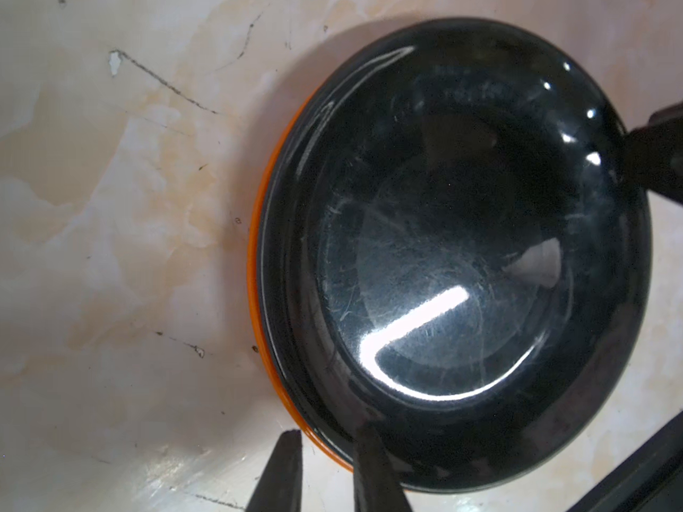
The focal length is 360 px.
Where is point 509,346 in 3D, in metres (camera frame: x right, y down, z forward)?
(0.066, 0.033, 0.145)

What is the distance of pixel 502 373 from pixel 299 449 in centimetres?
9.3

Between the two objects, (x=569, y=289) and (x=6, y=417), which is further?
(x=569, y=289)

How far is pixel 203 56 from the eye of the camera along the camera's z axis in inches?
4.59

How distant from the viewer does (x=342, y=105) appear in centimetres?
11.6

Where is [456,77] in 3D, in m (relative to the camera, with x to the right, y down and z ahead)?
(0.040, -0.059, 0.127)

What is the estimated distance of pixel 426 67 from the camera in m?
0.123

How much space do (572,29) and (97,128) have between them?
197 mm

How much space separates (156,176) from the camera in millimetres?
114

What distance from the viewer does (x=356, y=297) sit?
5.02 inches

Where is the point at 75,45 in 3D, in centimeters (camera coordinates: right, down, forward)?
(-8.3, -6.1, 10.5)

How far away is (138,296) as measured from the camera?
0.113m

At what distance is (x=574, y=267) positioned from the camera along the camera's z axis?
0.148 metres

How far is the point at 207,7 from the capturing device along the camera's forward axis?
116mm

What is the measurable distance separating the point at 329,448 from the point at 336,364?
2.5 cm

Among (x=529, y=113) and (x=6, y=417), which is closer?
(x=6, y=417)

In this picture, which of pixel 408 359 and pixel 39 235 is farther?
pixel 408 359

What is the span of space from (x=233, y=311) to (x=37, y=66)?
0.303 feet

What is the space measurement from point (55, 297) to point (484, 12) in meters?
0.187

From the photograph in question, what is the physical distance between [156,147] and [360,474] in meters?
0.107

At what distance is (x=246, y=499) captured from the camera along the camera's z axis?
12.7cm
